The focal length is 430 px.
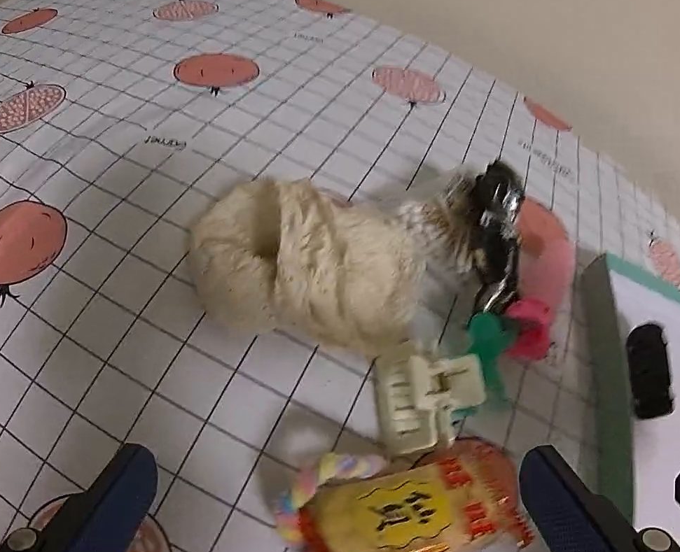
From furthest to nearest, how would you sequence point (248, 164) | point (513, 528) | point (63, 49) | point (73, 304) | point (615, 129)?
1. point (615, 129)
2. point (63, 49)
3. point (248, 164)
4. point (73, 304)
5. point (513, 528)

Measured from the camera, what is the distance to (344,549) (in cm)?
13.6

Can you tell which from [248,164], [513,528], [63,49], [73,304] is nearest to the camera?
[513,528]

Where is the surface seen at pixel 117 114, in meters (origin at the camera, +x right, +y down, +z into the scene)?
(-0.164, -0.126, 0.276)

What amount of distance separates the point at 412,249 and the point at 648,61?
17.27 inches

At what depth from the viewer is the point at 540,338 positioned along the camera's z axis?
0.738 feet

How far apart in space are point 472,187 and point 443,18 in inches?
12.47

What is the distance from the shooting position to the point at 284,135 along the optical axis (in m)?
0.298

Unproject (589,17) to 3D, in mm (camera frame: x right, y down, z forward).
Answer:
(286, -312, 373)

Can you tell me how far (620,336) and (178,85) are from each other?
373mm

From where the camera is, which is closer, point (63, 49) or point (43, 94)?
point (43, 94)

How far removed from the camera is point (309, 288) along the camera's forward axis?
191mm

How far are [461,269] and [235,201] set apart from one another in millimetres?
133

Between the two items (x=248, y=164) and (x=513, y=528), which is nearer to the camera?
(x=513, y=528)

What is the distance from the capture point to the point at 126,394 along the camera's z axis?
17.9 cm

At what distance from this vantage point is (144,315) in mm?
202

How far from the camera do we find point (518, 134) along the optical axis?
38.7cm

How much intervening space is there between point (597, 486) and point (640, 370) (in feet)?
0.305

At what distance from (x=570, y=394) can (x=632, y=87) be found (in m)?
0.410

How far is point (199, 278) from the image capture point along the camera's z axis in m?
0.208

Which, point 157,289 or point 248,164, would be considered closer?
point 157,289

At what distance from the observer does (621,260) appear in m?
0.281

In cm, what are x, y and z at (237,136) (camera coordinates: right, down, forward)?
(-7.2, -10.0, 28.7)
